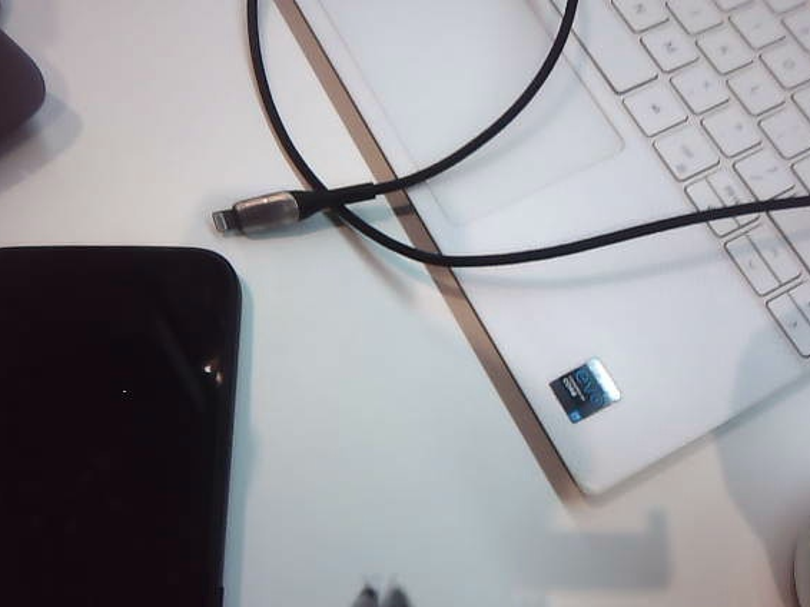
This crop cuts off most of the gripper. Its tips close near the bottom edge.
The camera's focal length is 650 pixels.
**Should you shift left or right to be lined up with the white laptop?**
Right.

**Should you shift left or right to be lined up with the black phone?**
Left.

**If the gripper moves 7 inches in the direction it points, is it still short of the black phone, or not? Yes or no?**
No.

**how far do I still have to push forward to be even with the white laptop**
7.0 inches.

